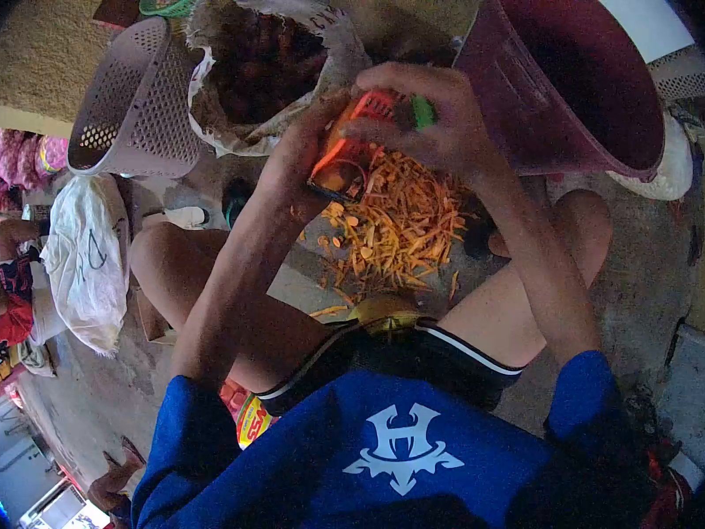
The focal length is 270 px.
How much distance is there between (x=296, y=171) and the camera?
217 millimetres

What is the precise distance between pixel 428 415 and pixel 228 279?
231 millimetres

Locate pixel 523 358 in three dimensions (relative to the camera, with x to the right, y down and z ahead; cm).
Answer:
(24.8, 13.5, 32.0)

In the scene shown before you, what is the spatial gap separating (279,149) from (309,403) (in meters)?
0.232

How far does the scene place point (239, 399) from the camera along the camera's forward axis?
702 mm

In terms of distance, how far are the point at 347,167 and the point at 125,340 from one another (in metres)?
1.233

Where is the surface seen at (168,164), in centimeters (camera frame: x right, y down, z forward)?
(-53.3, -29.2, 61.9)

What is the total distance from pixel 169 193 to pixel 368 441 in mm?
963

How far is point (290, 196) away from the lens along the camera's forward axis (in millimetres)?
226

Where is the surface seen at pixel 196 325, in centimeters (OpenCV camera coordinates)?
(-16.0, 6.2, 24.2)

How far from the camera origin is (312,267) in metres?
0.797

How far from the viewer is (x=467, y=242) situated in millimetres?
760

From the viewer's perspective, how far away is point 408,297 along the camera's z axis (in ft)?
2.597

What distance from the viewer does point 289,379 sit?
354 millimetres

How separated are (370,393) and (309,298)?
568 mm

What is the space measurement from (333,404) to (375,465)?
0.075 m

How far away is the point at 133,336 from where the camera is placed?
2.840ft

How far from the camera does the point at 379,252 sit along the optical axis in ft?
2.531
